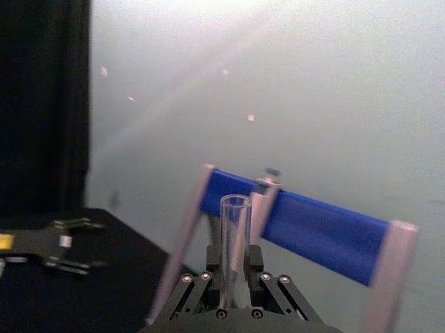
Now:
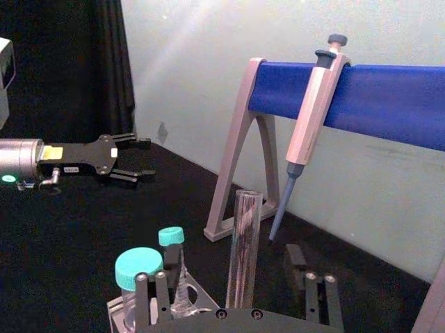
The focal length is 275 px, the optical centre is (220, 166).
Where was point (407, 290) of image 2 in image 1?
out of view
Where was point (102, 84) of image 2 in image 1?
[58, 148]
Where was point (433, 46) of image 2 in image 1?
[343, 175]
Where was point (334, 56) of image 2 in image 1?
[270, 186]
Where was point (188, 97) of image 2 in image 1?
[145, 174]
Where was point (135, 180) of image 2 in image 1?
[84, 272]
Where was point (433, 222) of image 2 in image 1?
[352, 317]
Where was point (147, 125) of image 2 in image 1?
[99, 191]
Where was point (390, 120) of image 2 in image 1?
[311, 242]
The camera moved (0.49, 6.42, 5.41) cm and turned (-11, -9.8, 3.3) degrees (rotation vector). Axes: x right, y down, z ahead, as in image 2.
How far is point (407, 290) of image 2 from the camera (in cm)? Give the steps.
In image 1: out of view, so can't triangulate
Depth by eye ≈ 34.6 cm
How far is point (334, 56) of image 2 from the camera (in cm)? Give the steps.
In image 1: (270, 186)
Lens distortion: small
Corrected for the turn = (270, 186) rotated by (11, 9.8, -3.3) degrees = (321, 128)
Parallax in y = 128 - 56 = 72 px
Pixels from centre = 128 - 166 = -38 px
Depth = (focal length × move down - pixels from centre × move ahead) / parallax = (275 × 6.42 - (-38) × 5.41) / 72 = (1765.5 - (-205.58)) / 72 = 1971.08 / 72 = 27.4 cm
